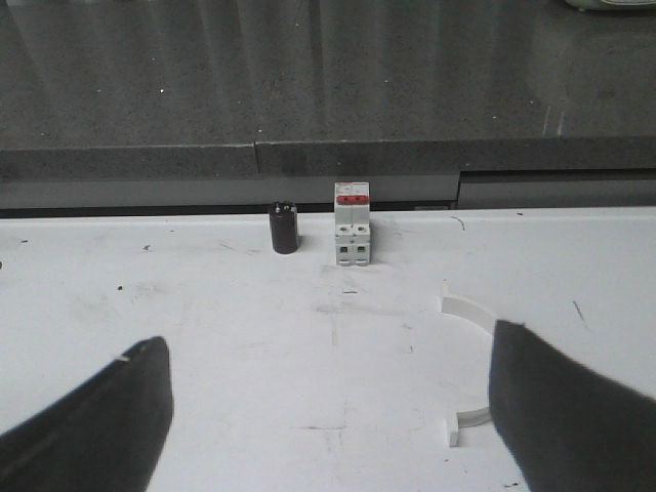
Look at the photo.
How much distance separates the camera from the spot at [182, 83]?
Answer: 682 mm
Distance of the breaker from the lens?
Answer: 505 mm
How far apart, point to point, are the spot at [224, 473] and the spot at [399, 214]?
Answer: 338 mm
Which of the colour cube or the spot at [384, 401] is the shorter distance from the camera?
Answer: not visible
